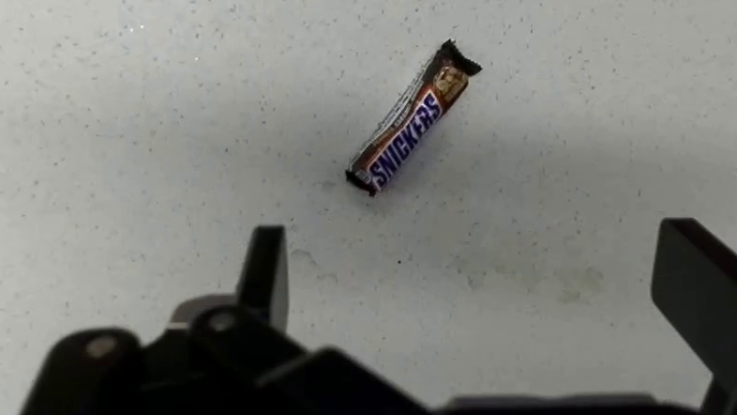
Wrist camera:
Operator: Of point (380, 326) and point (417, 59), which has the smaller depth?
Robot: Point (417, 59).
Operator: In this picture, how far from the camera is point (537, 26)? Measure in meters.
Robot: 0.50 m.
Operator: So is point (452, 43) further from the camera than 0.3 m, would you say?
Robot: Yes.
